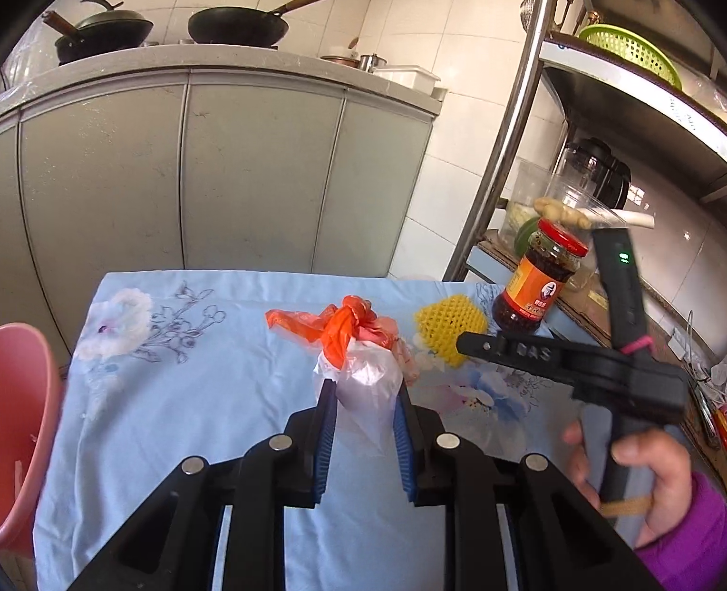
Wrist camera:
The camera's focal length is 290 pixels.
Say the depth of the surface at (345,383). Give it in centimetres. Answer in a sentence. -> The surface at (345,383) is at a depth of 11.0cm.
What's the range from the camera to the surface at (217,273)? Give it in centimetres. Answer in a sentence. -> The depth at the surface at (217,273) is 25.6cm.
For the surface at (123,367) and the surface at (554,194), whose distance to the camera is larger? Answer in a sentence. -> Comparing the surface at (123,367) with the surface at (554,194), the object at greater depth is the surface at (554,194).
Looking at this photo, what's the depth of the surface at (541,349)? Give it in centimetres. Answer in a sentence. -> In this image, the depth of the surface at (541,349) is roughly 13.8cm.
Give the depth of the surface at (431,512) relative to the camera. Give it in centimetres. Answer in a sentence. -> Looking through the camera, the surface at (431,512) is about 14.0cm away.
How far into the scene is the surface at (224,449), counting from the camera? Give it in centimetres. Answer in a sentence. -> The surface at (224,449) has a depth from the camera of 14.3cm.
What distance is there between the surface at (123,367) and the surface at (224,449)? Give it in centimetres. Answer in a sentence. -> The real-world distance between the surface at (123,367) and the surface at (224,449) is approximately 9.8cm.
